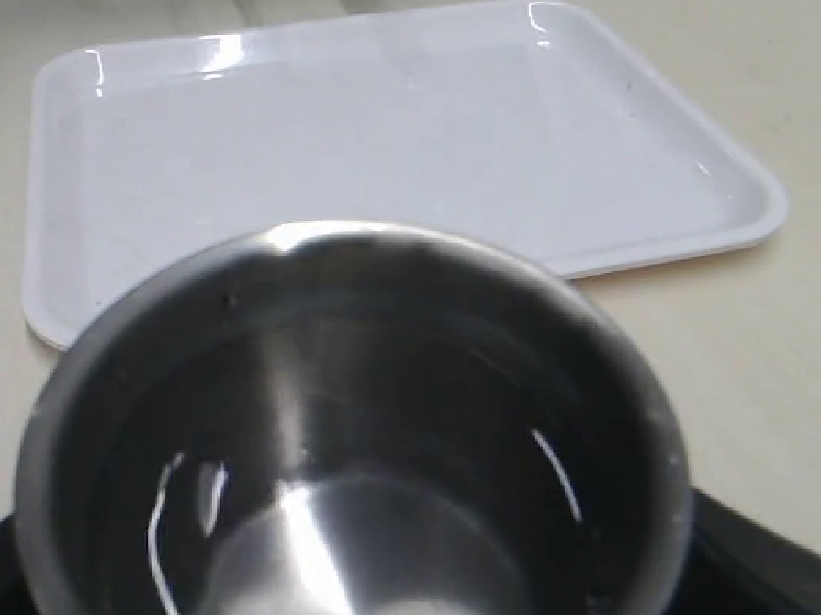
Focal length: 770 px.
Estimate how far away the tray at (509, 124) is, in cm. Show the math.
True span: about 26.5 cm
Edge pixels: (29, 203), (700, 111)
Span in the image = sqrt((700 - 29)^2 + (203 - 111)^2) = 677 px
Distance = focal length * true span / span in the image = 770 * 26.5 / 677 = 30.1 cm
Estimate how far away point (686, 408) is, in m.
0.226
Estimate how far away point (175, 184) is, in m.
0.301
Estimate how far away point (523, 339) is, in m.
0.106
